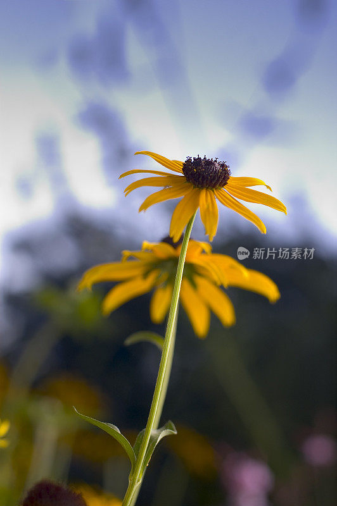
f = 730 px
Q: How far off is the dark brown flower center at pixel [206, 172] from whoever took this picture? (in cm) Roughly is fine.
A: 25 centimeters
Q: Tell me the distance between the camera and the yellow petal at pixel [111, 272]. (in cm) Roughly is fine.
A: 28 centimeters
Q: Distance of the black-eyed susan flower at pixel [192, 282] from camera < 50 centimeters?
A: yep
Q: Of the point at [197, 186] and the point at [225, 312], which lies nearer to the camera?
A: the point at [197, 186]
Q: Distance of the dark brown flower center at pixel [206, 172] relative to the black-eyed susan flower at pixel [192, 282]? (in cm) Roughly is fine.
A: 5 centimeters
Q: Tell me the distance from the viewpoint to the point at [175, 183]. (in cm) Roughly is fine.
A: 25 centimeters
